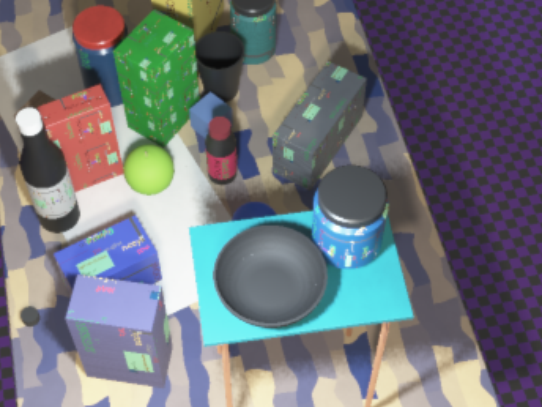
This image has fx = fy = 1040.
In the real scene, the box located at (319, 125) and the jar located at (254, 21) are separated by 0.20 metres, point to point.
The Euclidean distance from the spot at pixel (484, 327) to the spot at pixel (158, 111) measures 1.12 metres.
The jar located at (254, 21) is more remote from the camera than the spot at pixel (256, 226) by 0.41 metres.
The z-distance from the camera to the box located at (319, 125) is 1.43 metres.
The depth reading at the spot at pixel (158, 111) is 1.45 metres.
